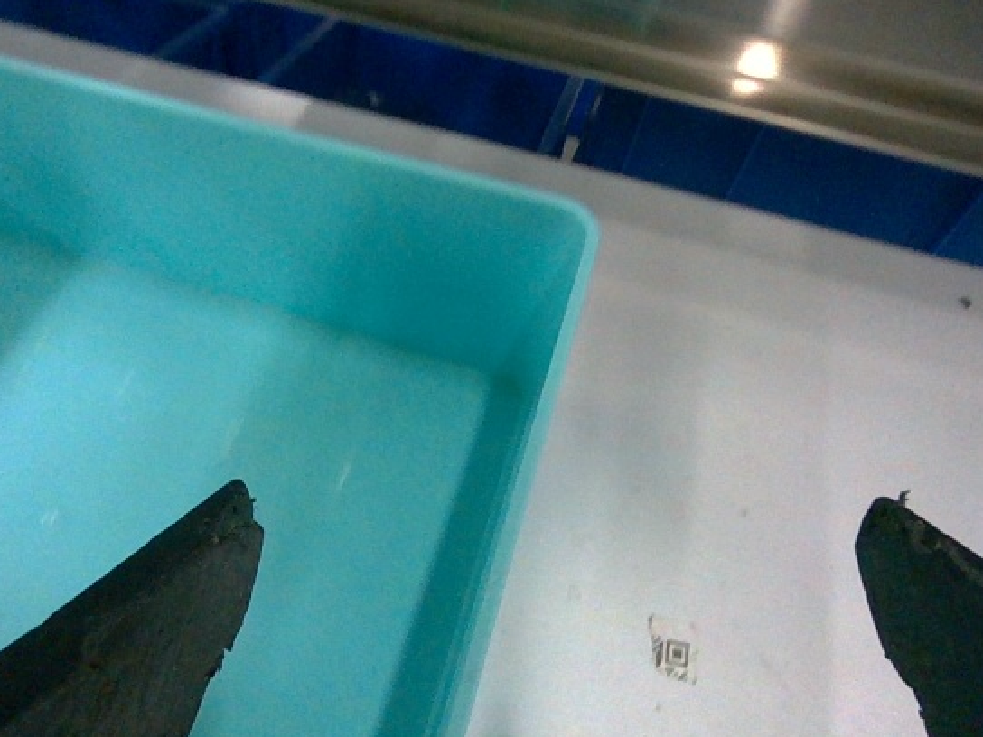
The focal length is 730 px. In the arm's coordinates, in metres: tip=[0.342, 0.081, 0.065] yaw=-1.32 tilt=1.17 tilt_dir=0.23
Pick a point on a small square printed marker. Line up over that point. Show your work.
Small square printed marker: pixel (676, 656)
Going straight down, the gripper lands at: (496, 713)
Error right in the image ≈ 0.061 m
Error up in the image ≈ 0.020 m
Image right, in the arm's axes = (cos(yaw), sin(yaw)) = (cos(-1.32), sin(-1.32)) = (0.248, -0.969)
Image up, in the arm's axes = (-sin(yaw), cos(yaw)) = (0.969, 0.248)
Move = error right × image right + error up × image up = 0.061 × (0.248, -0.969) + 0.020 × (0.969, 0.248) = (0.035, -0.054) m
New position = tip + move = (0.342, 0.081) + (0.035, -0.054) = (0.377, 0.027) m
Distance to move = √(0.035² + (-0.054)²) = 0.064 m
Already lined up (within 0.02 m)? 0.064 ≥ 0.02, so no
